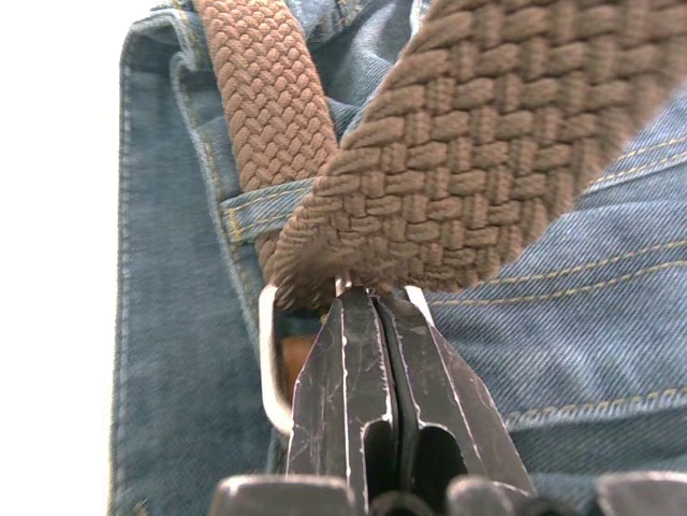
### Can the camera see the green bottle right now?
No.

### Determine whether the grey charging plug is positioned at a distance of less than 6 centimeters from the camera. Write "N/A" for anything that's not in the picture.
N/A

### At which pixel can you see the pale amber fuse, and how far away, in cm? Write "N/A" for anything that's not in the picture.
N/A

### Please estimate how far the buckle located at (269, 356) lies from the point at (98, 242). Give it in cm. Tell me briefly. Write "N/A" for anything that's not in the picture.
It comes to 6.4 centimeters.

